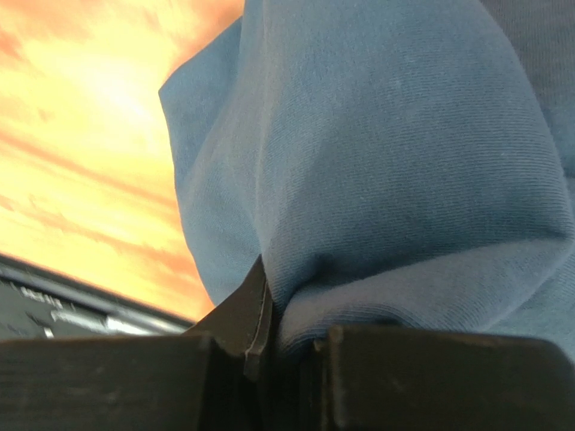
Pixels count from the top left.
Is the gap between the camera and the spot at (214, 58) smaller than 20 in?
Yes
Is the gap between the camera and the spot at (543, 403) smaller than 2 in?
Yes
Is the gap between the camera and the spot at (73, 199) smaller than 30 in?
Yes
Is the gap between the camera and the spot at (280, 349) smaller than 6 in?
Yes
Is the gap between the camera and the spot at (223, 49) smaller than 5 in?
No
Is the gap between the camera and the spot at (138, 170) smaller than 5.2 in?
No
